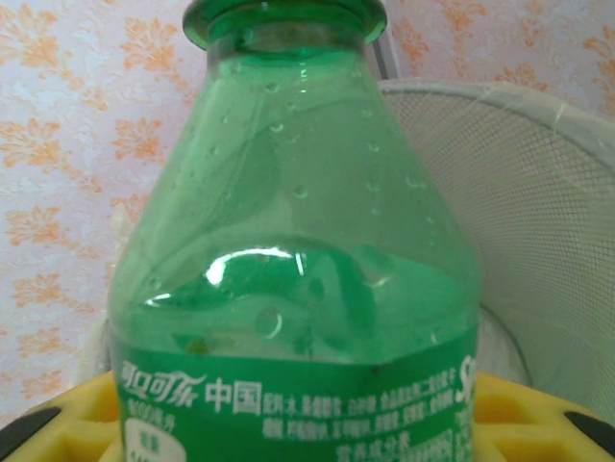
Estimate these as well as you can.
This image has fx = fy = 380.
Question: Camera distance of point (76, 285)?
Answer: ~46.4cm

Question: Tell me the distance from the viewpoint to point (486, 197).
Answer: ~23.2cm

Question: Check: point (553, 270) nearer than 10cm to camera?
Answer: Nope

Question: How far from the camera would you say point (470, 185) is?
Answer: ~23.4cm

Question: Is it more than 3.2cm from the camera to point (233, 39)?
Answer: Yep

